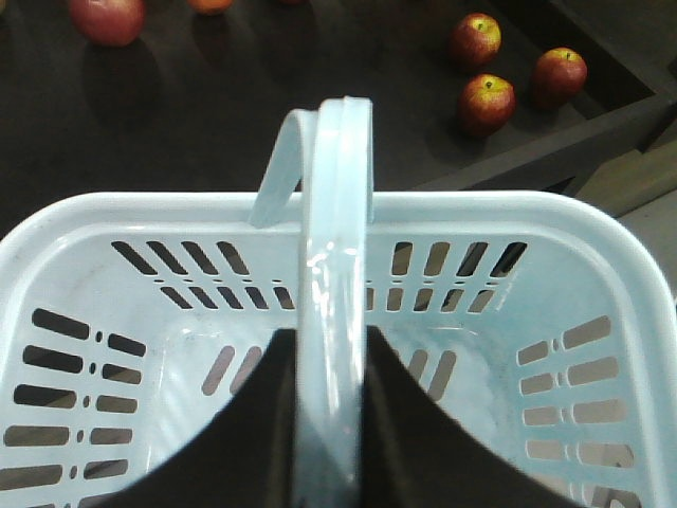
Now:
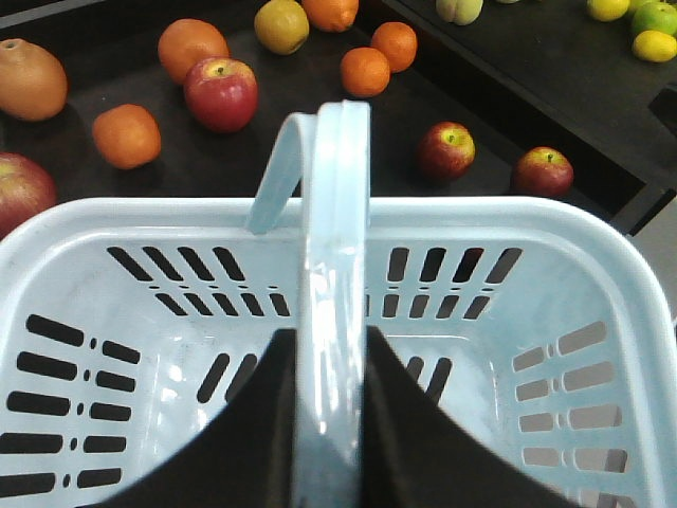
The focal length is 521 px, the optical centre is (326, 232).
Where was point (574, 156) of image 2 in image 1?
[597, 67]
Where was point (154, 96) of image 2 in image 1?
out of view
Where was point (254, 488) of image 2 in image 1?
on the gripper
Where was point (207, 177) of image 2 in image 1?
[267, 33]
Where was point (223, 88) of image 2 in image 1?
out of view
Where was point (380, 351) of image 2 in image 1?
on the gripper
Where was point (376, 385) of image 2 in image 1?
on the gripper
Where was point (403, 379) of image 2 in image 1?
on the gripper
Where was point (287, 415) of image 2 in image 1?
on the gripper
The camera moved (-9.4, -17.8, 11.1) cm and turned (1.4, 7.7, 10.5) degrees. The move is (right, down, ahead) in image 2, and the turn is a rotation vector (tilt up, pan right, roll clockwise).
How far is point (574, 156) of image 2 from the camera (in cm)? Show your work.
Same point in image 1: (597, 67)
Lens distortion: small
Corrected for the turn = (597, 67) rotated by (-1.4, -7.7, -10.5) degrees = (481, 52)
Disparity in y = 52 - 156 = -104 px
Pixels from centre = 52 - 232 = -180 px
Depth = (focal length * move down - pixels from centre * move ahead) / disparity = (521 * (-17.8) - (-180) * 11.1) / (-104) = (-9273.8 - (-1998)) / (-104) = -7275.8 / (-104) = 70.0 cm
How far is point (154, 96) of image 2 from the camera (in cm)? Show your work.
Same point in image 1: out of view, so can't triangulate
Depth ~ 72.4 cm
